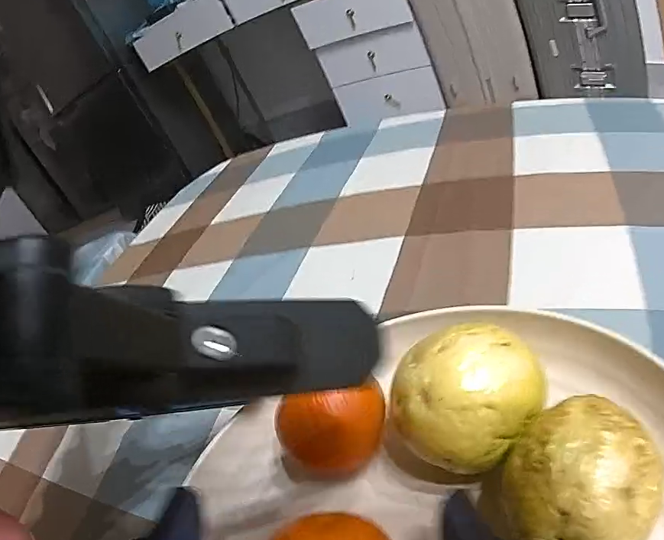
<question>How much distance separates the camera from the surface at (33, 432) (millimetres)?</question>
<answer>about 281 mm</answer>
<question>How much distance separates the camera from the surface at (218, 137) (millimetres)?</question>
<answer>about 1973 mm</answer>
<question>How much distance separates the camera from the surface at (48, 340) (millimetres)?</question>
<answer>about 45 mm</answer>
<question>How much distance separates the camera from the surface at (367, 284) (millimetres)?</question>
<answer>about 259 mm</answer>
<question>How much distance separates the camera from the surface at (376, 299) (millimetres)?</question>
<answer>about 246 mm</answer>
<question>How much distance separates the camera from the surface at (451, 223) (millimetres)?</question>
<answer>about 276 mm</answer>
